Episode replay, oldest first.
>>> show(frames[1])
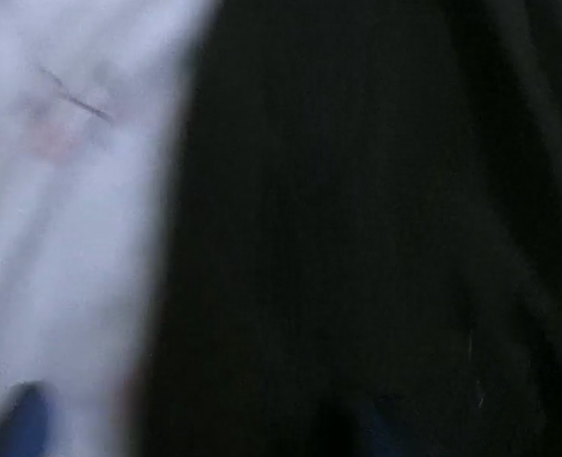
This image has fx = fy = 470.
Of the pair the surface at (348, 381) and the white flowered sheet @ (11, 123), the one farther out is the surface at (348, 381).
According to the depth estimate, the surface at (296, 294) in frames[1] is thirteen centimetres from the camera.
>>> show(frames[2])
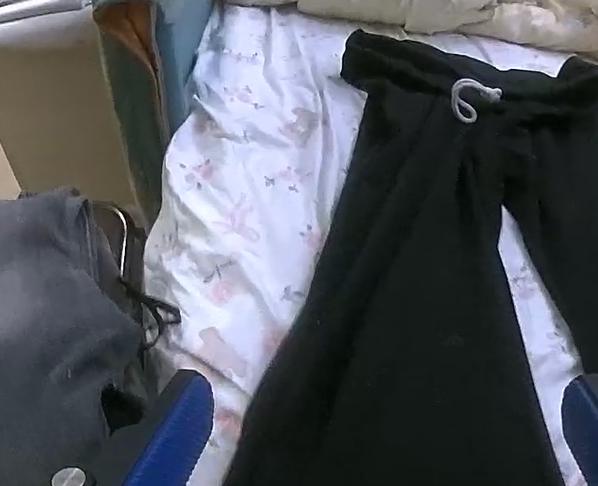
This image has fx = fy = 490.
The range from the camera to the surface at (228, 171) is fifty-two centimetres.
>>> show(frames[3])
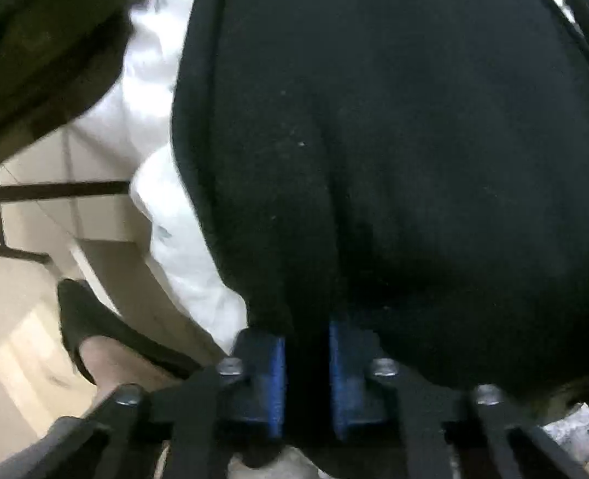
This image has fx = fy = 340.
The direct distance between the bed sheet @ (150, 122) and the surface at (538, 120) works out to twenty centimetres.
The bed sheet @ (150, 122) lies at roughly fourteen centimetres from the camera.
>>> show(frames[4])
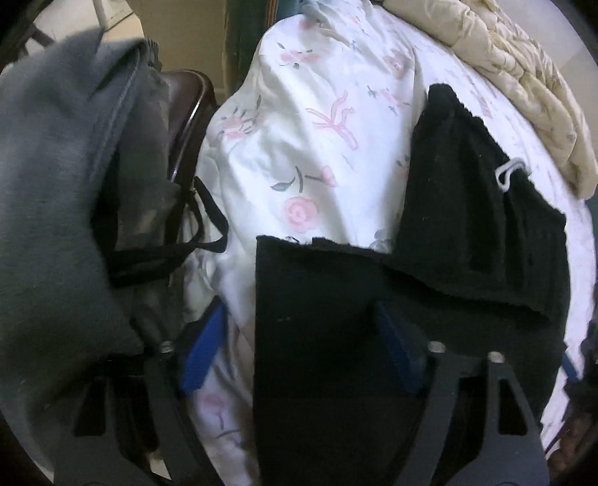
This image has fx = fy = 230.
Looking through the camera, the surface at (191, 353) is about seven centimetres away.
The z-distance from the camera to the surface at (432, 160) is fourteen centimetres.
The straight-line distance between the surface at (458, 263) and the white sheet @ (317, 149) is twelve centimetres.
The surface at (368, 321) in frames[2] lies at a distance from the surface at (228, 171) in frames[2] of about twenty-three centimetres.
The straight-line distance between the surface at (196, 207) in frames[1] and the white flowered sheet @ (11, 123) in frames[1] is six centimetres.
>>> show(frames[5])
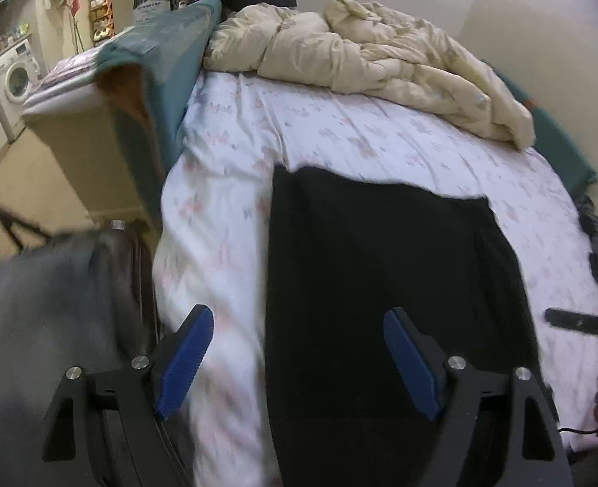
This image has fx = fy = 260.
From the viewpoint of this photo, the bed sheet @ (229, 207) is thirty-two centimetres away.
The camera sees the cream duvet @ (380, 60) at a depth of fifty-seven centimetres.
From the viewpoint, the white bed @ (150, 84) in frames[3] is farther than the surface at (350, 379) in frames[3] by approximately six centimetres.
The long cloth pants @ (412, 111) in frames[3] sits thirteen centimetres from the camera.
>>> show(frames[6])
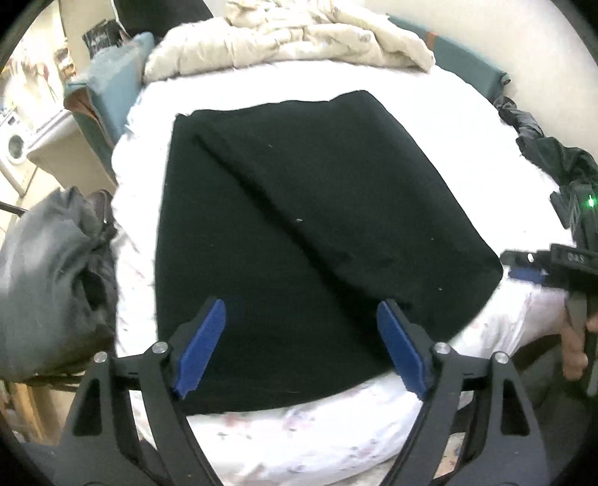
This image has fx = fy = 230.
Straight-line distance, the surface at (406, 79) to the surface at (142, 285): ninety-seven centimetres.
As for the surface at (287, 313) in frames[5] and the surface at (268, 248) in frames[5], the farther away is the surface at (268, 248) in frames[5].
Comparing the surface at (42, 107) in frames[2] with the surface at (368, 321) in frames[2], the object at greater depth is the surface at (42, 107) in frames[2].
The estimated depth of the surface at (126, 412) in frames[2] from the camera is thirty-one centimetres.
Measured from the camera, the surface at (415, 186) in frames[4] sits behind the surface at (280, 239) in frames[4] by two centimetres.
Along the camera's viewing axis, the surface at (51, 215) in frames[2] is thirty-seven centimetres out.
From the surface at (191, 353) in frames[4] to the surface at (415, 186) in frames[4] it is sixteen centimetres.
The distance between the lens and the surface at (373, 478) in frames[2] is thirty-one centimetres.
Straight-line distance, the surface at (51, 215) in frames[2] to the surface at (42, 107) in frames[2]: forty-eight centimetres.
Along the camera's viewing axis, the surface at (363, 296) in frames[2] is forty-one centimetres out.
